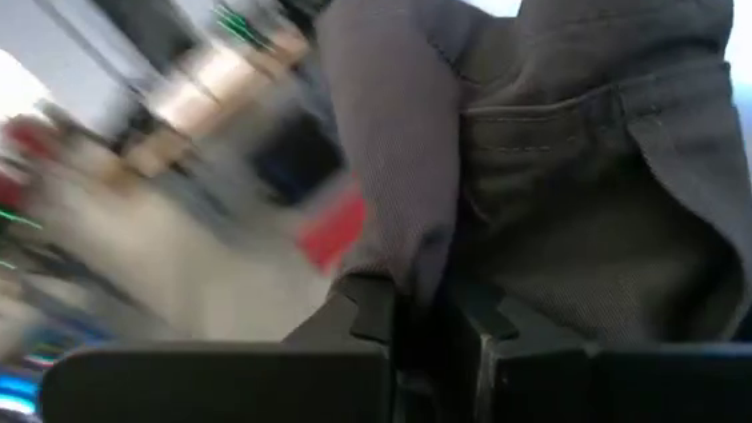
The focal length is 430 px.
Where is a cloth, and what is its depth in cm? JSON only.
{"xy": [542, 135], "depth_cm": 10.4}
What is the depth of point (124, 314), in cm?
305.2
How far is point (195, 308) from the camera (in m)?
2.671
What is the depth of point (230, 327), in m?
2.366
